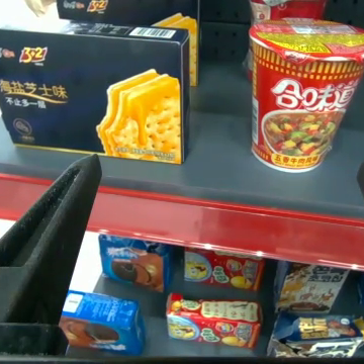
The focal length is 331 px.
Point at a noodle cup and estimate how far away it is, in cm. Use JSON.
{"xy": [312, 96], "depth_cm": 27.6}
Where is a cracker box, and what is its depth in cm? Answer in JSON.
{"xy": [82, 96], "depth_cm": 32.2}
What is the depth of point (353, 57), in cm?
25.2
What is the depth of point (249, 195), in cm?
30.8
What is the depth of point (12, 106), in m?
0.35
